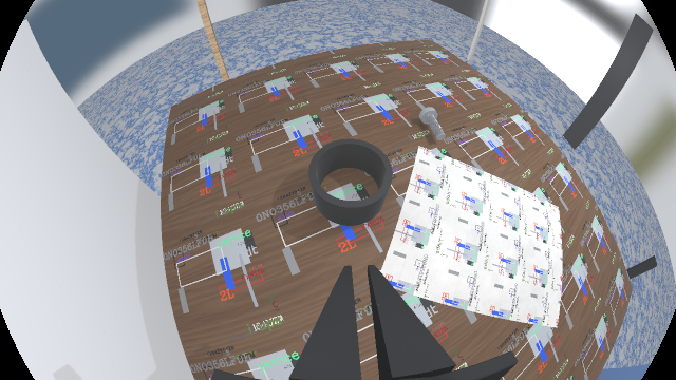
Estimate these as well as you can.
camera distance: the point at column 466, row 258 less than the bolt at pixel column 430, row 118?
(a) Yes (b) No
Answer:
a
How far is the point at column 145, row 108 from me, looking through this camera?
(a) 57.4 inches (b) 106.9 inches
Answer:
a
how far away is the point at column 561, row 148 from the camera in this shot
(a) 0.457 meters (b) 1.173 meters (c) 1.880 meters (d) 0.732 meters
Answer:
b
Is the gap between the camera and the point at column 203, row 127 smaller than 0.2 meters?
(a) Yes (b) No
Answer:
b
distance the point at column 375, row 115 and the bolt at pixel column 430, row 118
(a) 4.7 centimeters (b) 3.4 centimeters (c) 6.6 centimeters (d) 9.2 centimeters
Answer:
d
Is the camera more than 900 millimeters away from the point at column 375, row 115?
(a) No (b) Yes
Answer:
a
